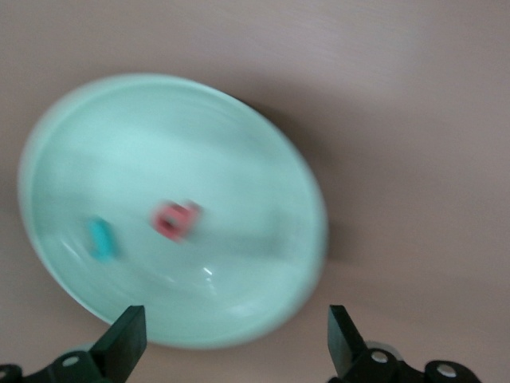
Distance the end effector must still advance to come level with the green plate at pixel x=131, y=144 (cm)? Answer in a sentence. To be level with the green plate at pixel x=131, y=144, the gripper must still advance 4.6 cm.
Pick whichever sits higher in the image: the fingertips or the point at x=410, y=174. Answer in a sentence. In the image, the point at x=410, y=174 appears higher than the fingertips.
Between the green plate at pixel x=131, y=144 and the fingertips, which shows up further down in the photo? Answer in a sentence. In the photo, the fingertips appear further down.
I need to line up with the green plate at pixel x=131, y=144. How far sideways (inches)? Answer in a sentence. Compared with the fingertips, the green plate at pixel x=131, y=144 sits off to the side by 2.8 in to the left.
